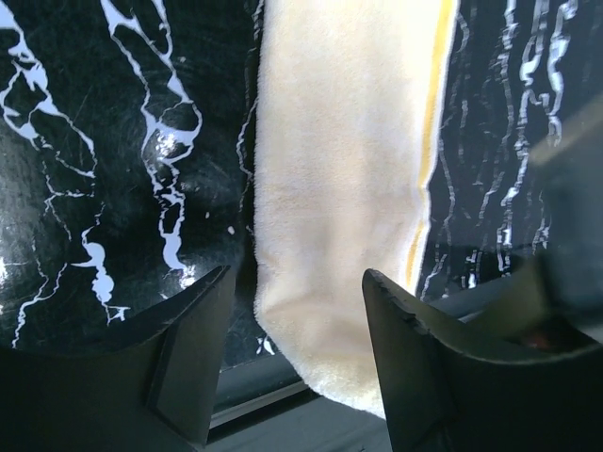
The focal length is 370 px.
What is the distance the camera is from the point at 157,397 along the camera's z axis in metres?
0.072

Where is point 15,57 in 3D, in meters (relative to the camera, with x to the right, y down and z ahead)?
(-0.106, -0.064, 0.135)

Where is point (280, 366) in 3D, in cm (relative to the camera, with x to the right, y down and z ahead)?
(-1.4, 8.6, 23.0)

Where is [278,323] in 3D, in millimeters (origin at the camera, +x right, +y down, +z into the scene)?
(-13, 49, 192)

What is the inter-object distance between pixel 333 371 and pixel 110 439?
129 millimetres

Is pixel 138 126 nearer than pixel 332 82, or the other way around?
pixel 138 126

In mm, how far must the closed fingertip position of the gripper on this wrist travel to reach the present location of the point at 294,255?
49

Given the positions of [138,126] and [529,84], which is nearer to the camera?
[138,126]

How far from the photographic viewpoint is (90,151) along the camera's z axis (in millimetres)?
153

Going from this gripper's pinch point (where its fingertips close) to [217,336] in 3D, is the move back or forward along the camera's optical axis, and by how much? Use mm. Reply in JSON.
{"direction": "back", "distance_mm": 26}

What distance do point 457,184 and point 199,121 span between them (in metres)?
0.197

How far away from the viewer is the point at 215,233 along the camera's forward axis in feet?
0.618

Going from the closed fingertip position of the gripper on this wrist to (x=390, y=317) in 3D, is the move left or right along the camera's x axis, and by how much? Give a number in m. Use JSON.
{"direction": "right", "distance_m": 0.028}

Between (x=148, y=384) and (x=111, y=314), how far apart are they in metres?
0.120

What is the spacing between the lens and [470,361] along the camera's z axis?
6.1 centimetres

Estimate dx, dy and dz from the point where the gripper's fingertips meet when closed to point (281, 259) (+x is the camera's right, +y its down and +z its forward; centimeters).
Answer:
(-1.0, -0.3, 4.5)

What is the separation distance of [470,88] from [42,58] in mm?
256

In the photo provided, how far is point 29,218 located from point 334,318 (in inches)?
5.82

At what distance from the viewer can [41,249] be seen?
5.95 inches

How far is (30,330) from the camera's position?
155mm

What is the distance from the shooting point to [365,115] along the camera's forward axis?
0.692 feet

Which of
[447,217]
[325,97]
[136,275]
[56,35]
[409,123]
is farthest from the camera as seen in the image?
[447,217]

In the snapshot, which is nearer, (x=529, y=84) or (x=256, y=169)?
(x=256, y=169)

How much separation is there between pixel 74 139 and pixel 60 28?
41mm

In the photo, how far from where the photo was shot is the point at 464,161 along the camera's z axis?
27.7 centimetres

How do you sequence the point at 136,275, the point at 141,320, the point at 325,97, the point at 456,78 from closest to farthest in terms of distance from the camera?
the point at 141,320 < the point at 136,275 < the point at 325,97 < the point at 456,78

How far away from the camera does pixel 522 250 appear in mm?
347
